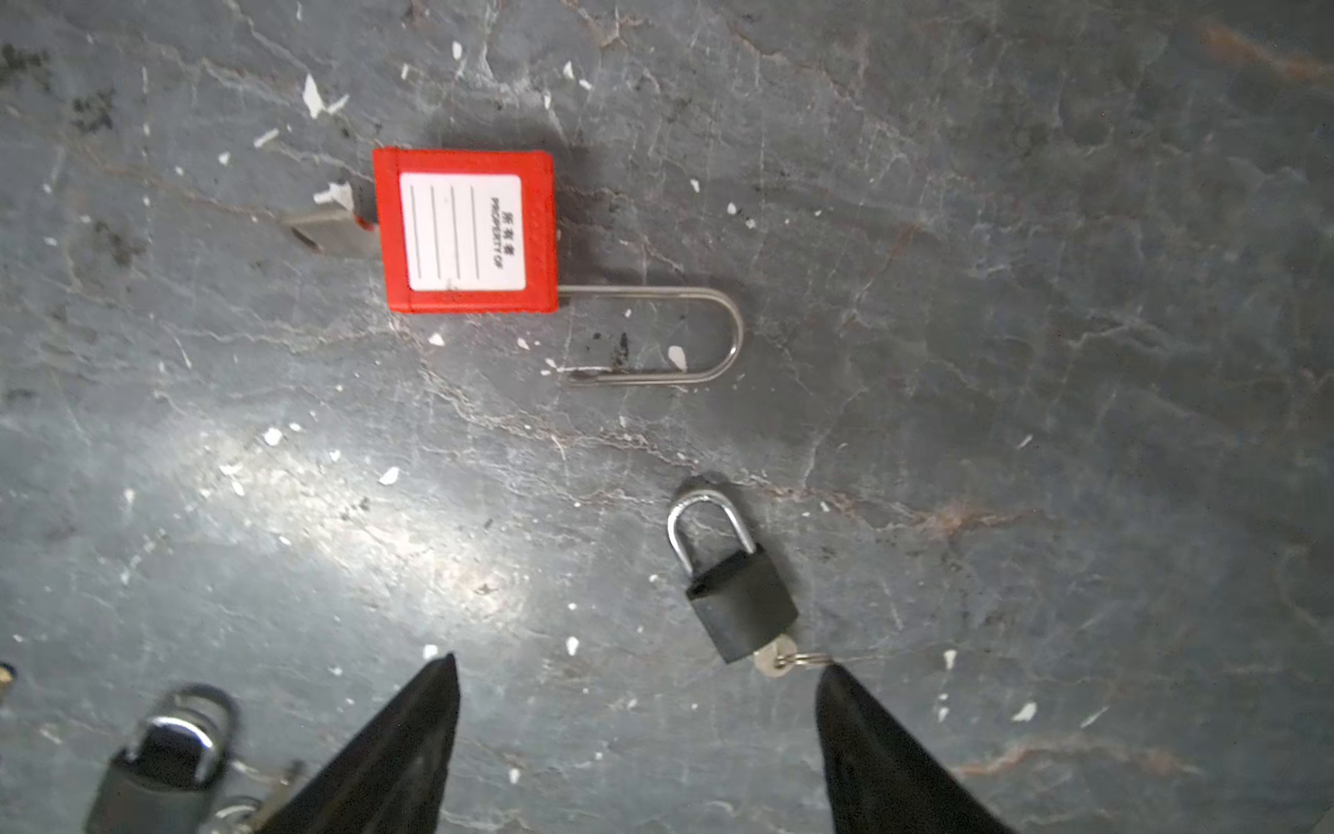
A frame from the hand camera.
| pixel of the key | 331,231 |
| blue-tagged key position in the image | No blue-tagged key visible |
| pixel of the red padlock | 467,231 |
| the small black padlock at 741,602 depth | 164 mm |
